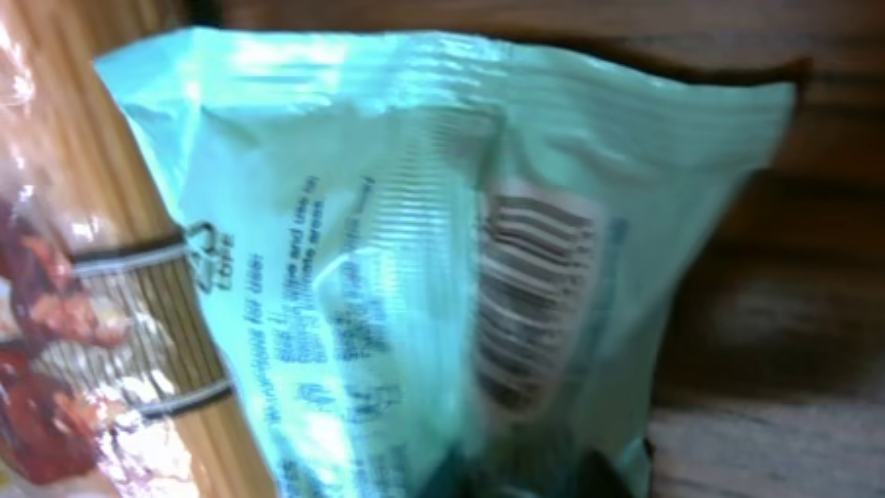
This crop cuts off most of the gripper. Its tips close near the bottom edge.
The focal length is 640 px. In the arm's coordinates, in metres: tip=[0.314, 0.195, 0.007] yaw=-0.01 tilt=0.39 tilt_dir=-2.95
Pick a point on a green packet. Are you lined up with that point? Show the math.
Green packet: at (446, 194)
Where the gripper would land: (524, 485)
Gap right in the picture ≈ -0.011 m
Gap up in the picture ≈ 0.045 m
Picture right, in the arm's axes = (cos(yaw), sin(yaw)) = (cos(-0.01), sin(-0.01)) = (1.000, -0.010)
Picture up, in the arm's axes = (-sin(yaw), cos(yaw)) = (0.010, 1.000)
Move = gap right · picture right + gap up · picture up = -0.011 · (1.000, -0.010) + 0.045 · (0.010, 1.000) = (-0.011, 0.045) m
New position = tip + move = (0.314, 0.195) + (-0.011, 0.045) = (0.303, 0.240) m
Distance to move = √((-0.011)² + 0.045²) = 0.046 m
Lined up (within 0.02 m)? 0.046 ≥ 0.02, so no
